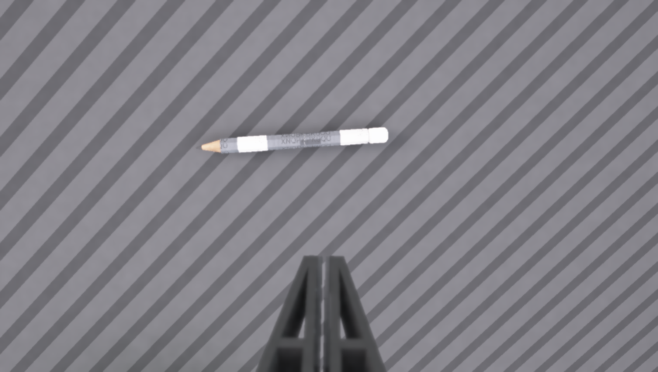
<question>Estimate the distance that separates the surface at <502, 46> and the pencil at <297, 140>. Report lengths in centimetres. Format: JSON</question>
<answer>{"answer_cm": 12.1}</answer>
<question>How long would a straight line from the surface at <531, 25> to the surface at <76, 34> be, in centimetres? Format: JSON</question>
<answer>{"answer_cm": 23.3}</answer>
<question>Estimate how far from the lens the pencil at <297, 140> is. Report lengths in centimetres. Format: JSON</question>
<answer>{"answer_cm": 23.4}</answer>
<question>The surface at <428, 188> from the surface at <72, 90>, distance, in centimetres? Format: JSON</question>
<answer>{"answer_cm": 19.4}</answer>
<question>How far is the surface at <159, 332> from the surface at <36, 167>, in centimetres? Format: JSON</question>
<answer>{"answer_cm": 11.3}</answer>
